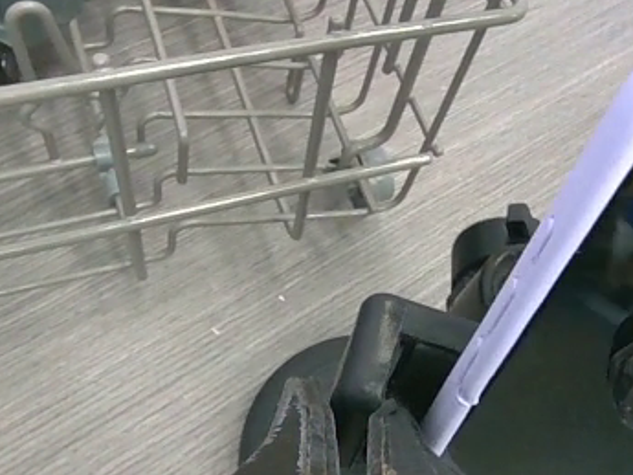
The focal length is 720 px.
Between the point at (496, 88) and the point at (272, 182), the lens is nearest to the point at (272, 182).
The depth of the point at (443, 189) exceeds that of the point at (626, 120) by 29.6cm.
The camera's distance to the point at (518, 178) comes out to 39.3cm.
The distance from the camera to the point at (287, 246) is 35.1cm.
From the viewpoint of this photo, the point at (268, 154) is 36.8cm away.
